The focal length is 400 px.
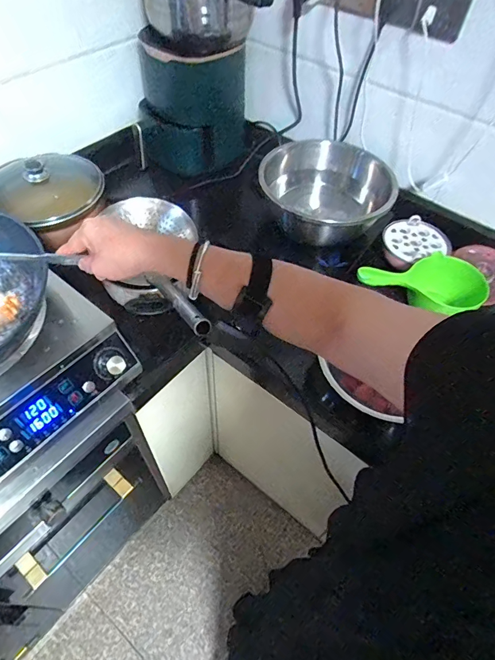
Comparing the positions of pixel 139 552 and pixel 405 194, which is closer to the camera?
pixel 405 194

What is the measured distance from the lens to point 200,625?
45.31 inches

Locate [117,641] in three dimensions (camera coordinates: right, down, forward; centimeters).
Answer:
(-36.3, 87.0, 112.5)

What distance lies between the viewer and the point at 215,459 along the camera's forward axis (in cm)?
137.7

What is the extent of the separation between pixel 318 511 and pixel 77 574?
77.6cm

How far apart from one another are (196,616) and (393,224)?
1198 mm

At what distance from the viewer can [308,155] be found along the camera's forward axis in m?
0.928

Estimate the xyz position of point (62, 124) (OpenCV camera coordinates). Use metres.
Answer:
(-0.544, -0.606, 1.187)

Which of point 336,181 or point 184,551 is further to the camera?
point 184,551

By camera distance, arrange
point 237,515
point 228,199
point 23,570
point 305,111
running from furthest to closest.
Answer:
point 237,515
point 228,199
point 305,111
point 23,570

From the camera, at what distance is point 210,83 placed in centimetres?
100.2

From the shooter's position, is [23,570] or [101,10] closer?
[23,570]

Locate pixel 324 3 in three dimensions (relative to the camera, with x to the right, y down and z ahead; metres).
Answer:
(0.163, -0.695, 0.857)

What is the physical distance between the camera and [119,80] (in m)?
1.077

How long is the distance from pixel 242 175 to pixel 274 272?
844mm

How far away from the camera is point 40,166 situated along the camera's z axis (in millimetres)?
767

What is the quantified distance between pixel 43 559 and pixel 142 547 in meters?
0.298

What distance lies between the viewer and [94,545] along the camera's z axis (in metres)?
1.273

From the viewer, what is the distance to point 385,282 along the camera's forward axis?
0.783 metres

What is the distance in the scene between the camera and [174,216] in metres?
0.845

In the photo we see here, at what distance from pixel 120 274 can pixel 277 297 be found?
0.563ft

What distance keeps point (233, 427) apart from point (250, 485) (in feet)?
1.169

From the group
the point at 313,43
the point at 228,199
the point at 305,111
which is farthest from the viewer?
the point at 228,199
